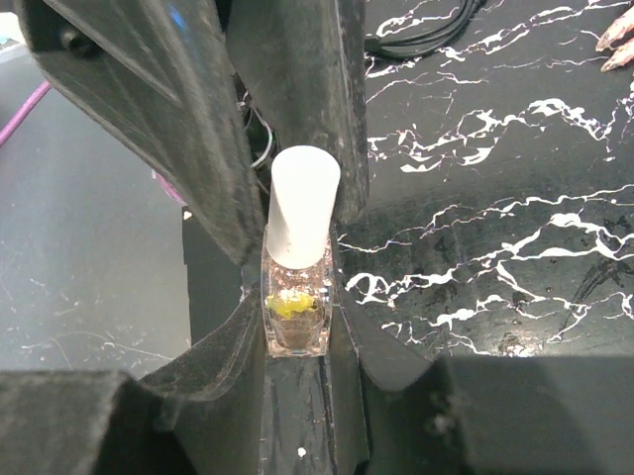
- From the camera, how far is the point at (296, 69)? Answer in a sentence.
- From the viewpoint of this photo, the point at (296, 69) is 0.108 m away.
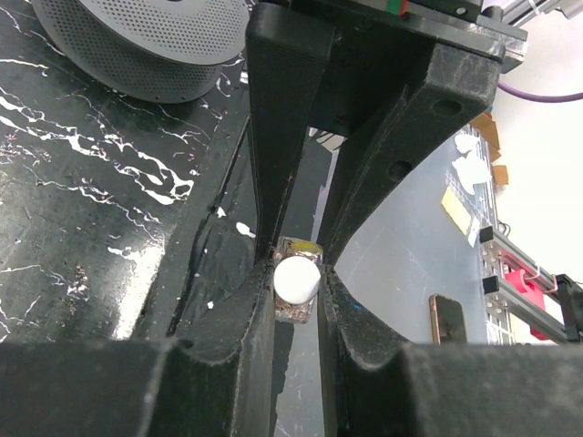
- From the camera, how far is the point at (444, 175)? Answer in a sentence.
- From the viewpoint of this photo, the point at (444, 175) is 0.749 m away.
